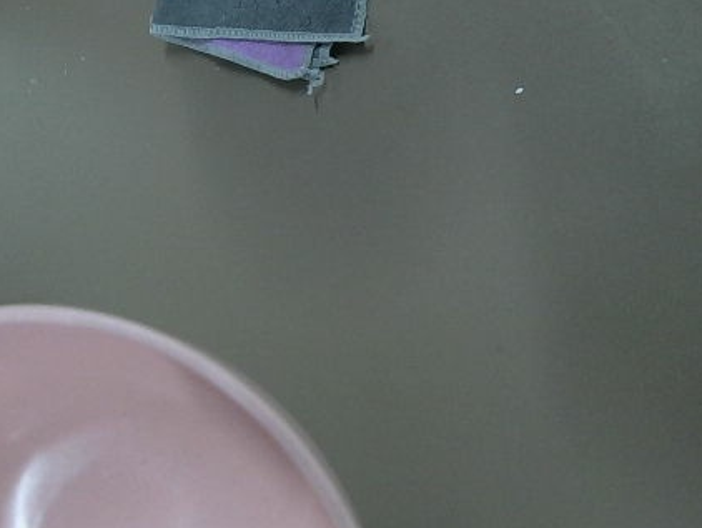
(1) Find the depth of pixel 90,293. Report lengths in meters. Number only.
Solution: 0.475
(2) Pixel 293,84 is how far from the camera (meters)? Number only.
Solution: 0.411
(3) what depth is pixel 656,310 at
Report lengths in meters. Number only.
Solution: 0.337
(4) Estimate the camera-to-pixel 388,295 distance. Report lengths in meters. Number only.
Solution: 0.390
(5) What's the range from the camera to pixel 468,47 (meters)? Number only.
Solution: 0.369
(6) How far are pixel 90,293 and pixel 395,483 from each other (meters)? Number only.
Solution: 0.222
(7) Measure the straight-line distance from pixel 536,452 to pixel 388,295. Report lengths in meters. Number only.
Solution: 0.100
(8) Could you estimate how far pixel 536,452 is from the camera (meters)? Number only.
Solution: 0.360
